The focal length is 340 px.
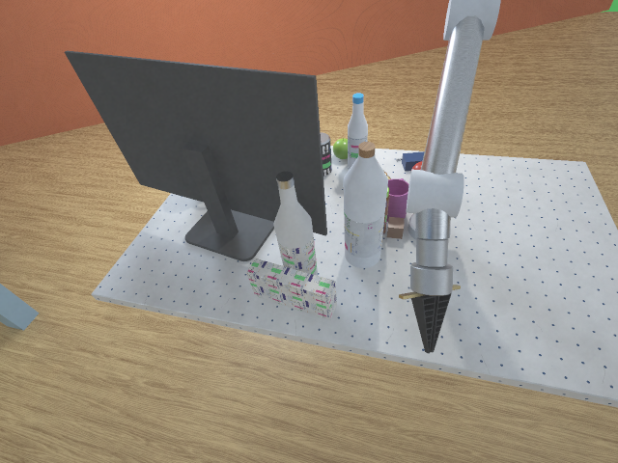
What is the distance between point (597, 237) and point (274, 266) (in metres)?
0.77

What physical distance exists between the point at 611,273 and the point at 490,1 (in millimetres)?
627

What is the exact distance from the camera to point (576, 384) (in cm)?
60.2

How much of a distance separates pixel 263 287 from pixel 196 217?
378 mm

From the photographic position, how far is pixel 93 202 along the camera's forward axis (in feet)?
7.72

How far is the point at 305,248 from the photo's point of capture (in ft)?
2.27

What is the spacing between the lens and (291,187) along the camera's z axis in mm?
600

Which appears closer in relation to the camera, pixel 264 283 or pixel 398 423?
pixel 264 283

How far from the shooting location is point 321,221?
0.75 metres

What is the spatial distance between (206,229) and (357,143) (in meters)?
0.50

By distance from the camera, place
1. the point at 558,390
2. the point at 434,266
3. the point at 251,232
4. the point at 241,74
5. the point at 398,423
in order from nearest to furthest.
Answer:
the point at 434,266
the point at 241,74
the point at 558,390
the point at 251,232
the point at 398,423

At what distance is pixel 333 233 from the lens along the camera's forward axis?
0.90 meters

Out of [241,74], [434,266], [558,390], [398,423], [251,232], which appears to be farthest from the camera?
[398,423]

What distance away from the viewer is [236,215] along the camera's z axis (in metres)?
0.97

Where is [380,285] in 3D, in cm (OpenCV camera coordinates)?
(16.5, 12.5, 77.8)

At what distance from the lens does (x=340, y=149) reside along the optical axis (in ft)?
3.55

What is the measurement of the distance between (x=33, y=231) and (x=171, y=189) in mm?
1907

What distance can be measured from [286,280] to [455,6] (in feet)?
1.88

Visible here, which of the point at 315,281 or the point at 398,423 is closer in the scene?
the point at 315,281

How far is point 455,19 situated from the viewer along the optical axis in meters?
0.57

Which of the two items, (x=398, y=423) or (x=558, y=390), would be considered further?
(x=398, y=423)

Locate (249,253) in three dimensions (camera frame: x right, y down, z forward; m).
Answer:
(-0.152, 0.055, 0.868)

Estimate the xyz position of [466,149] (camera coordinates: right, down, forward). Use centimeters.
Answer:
(110.7, -57.2, 238.3)
